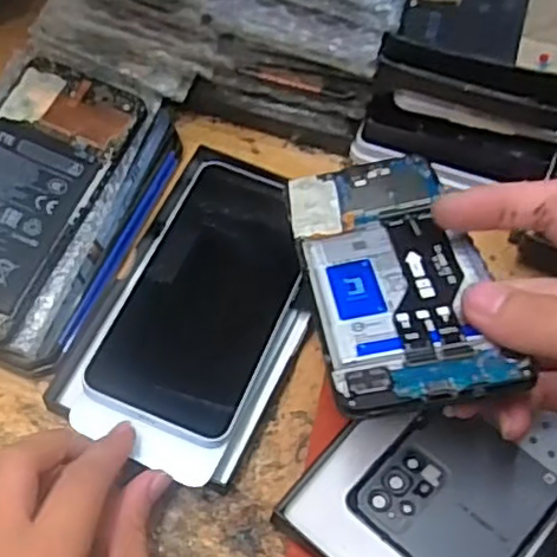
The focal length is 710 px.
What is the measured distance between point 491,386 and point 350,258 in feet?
0.303

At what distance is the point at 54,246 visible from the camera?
1.198 ft

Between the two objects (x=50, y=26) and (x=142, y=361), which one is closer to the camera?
(x=50, y=26)

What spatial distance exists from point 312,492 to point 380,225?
0.128 metres

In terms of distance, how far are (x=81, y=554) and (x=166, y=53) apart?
28.0 centimetres

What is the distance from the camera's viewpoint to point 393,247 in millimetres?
335

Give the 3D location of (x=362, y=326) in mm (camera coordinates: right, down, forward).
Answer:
(33, 21, 300)

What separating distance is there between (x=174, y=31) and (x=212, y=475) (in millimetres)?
236

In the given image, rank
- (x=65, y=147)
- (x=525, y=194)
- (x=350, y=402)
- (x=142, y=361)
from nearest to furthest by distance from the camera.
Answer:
(x=350, y=402) < (x=525, y=194) < (x=65, y=147) < (x=142, y=361)

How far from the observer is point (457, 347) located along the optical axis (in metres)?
0.287

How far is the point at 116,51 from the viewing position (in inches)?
16.50

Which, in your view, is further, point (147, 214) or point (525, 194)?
point (147, 214)

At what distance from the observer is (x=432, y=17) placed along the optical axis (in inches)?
15.79

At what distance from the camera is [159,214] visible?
40.5 cm

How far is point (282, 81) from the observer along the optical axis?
429mm

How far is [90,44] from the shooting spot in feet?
1.369

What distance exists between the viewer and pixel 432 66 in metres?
0.392

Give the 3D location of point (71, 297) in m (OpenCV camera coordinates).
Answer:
(-0.108, 0.010, 0.367)

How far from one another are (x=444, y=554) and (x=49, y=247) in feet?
0.798

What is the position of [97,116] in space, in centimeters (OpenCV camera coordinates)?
(-9.9, -8.6, 40.1)

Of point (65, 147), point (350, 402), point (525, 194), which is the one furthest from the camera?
point (65, 147)

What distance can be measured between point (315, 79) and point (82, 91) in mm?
127

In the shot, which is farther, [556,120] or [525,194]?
[556,120]
